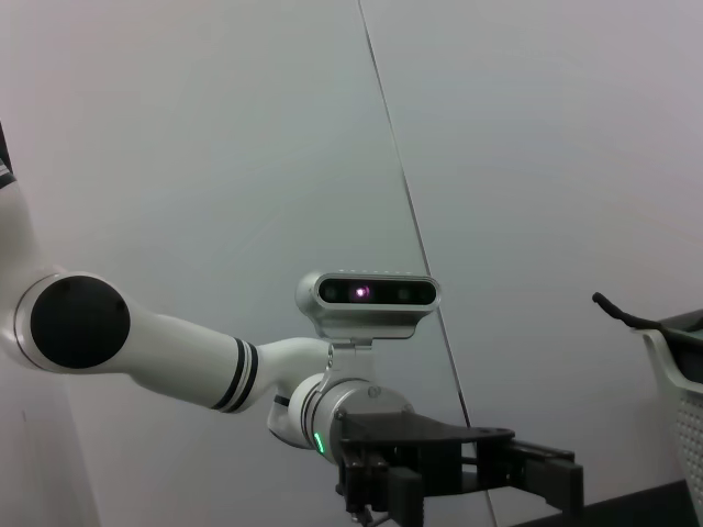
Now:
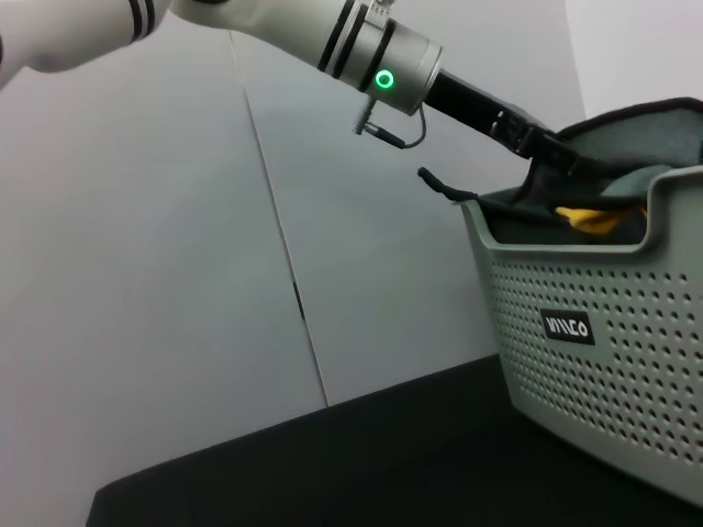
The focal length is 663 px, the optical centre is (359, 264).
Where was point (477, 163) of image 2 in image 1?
[655, 271]
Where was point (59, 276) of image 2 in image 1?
hidden
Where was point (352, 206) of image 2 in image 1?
[519, 319]
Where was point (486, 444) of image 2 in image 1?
out of view
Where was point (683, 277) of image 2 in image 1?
out of view
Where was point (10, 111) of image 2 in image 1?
[210, 240]
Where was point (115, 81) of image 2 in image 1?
[299, 210]
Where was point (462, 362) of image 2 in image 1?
[646, 488]
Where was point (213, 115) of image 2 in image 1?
[384, 235]
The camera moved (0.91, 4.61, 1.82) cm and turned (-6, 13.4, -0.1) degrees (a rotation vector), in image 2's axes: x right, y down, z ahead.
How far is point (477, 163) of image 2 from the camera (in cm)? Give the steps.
Same point in image 1: (655, 271)
Lens distortion: small
Without the rotation = (655, 271) rotated by (6, -13.4, 0.1) degrees = (485, 203)
Shift in y = 203 - 163 = 40 px
Pixels from centre = 203 - 264 = -61 px
Depth = (focal length × move down - pixels from centre × move ahead) / shift = (663 × 4.61 - (-61) × 1.82) / 40 = (3056.43 - (-111.02)) / 40 = 3167.45 / 40 = 79.2 cm
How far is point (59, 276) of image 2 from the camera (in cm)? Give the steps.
Same point in image 1: hidden, so can't triangulate
Depth by eye ≈ 64.9 cm
